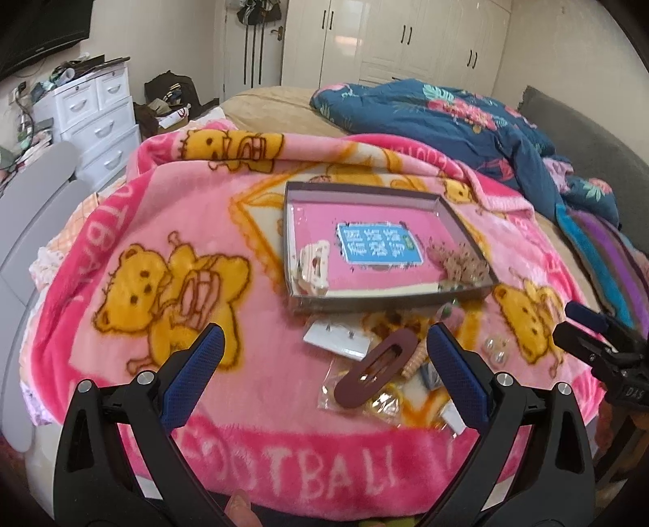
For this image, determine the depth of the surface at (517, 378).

23.2 cm

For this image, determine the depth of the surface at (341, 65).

198.9 cm

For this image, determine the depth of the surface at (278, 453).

16.5 cm

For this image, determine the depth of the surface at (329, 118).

82.7 cm

